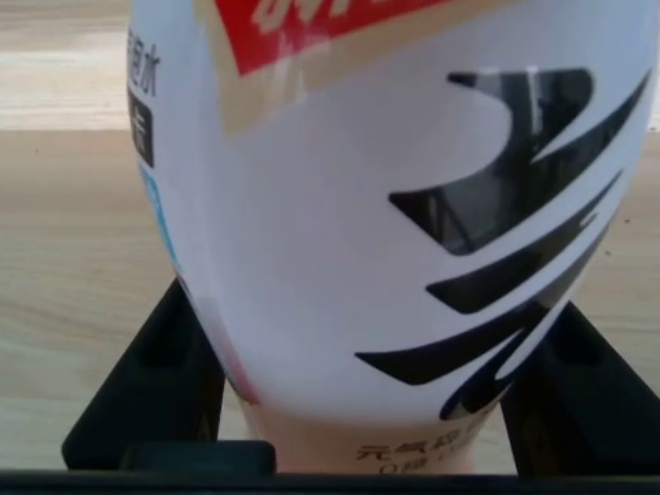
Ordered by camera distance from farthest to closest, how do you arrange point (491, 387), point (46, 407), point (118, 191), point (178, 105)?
point (118, 191), point (46, 407), point (491, 387), point (178, 105)

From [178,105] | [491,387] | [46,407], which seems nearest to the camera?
[178,105]

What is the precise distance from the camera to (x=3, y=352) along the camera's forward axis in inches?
8.21

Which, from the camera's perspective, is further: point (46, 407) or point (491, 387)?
point (46, 407)

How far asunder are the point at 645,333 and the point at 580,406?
0.173 metres

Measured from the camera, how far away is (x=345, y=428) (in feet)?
0.247

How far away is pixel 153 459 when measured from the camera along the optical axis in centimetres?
6.1

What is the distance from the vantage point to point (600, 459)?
6.5cm

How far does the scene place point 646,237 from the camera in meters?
0.261

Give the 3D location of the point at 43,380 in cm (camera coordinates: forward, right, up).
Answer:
(19.7, -12.9, -6.0)

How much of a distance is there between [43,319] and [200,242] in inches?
8.22

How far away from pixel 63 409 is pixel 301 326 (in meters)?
0.172

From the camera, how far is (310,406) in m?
0.073

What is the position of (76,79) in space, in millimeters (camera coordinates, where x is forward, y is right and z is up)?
(368, -213, 141)

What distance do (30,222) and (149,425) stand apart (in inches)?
11.12

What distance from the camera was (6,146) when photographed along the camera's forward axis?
0.373m

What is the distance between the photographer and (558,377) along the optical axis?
78 mm

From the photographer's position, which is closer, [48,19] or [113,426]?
[113,426]

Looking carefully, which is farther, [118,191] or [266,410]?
[118,191]

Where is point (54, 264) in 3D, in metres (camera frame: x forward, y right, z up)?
(0.256, -0.161, -0.010)

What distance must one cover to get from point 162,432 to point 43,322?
19.6 cm

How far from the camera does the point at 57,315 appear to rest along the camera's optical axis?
0.226m
